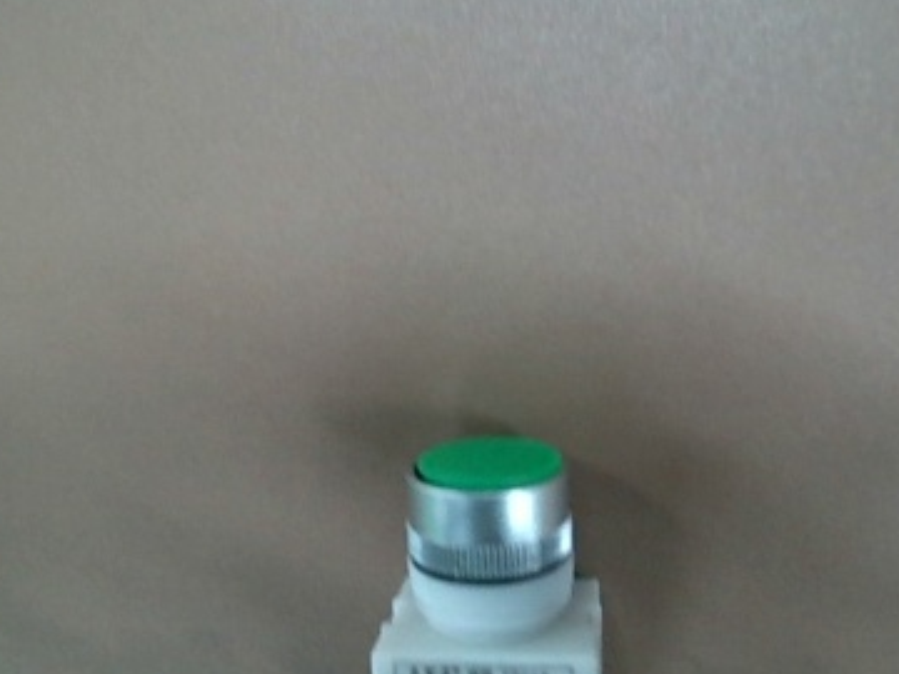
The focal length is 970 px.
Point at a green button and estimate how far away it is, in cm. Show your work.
Pixel: (473, 465)
Edges: (415, 464), (563, 464)
Span in pixels = 563 - 415 = 148 px
Actual span ~ 2.4 cm
Depth = focal length * actual span / span in pixels = 970 * 2.4 / 148 = 15.7 cm
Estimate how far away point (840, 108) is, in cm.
15.3
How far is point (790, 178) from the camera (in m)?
0.16
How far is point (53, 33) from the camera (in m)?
0.16
